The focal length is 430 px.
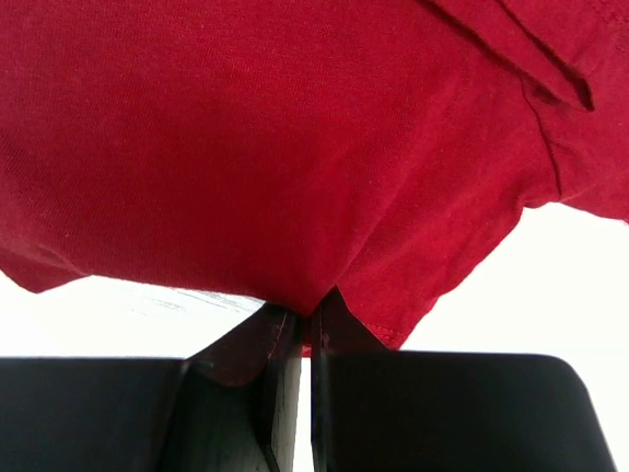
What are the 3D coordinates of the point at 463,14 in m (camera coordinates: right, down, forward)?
(0.045, -0.066, 0.127)

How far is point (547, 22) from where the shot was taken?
0.130 meters

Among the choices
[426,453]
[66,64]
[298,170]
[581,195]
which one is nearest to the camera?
[426,453]

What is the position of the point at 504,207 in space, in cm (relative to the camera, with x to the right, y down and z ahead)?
(7.7, -1.1, 17.1)

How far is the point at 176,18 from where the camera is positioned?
108 millimetres

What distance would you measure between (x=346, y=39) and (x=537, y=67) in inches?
2.64

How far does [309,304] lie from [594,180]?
134 mm

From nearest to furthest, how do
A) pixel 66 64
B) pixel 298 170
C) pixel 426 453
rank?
pixel 426 453
pixel 66 64
pixel 298 170

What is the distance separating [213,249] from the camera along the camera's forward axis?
133mm

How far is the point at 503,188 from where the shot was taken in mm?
167

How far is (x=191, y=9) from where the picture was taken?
0.108m

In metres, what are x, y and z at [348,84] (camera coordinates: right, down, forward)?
(0.010, -0.045, 0.127)

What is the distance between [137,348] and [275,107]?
9.6 cm

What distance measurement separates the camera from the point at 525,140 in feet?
0.515

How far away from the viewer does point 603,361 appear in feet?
0.859

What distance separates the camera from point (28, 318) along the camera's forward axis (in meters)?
0.133

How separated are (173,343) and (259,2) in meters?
0.114

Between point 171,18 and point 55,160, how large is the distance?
48 millimetres

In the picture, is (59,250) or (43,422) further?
(59,250)

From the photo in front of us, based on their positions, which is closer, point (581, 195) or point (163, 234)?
point (163, 234)

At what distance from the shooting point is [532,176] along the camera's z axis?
16.6 centimetres

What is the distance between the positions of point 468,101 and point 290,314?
0.096 meters

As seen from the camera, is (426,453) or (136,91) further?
(136,91)
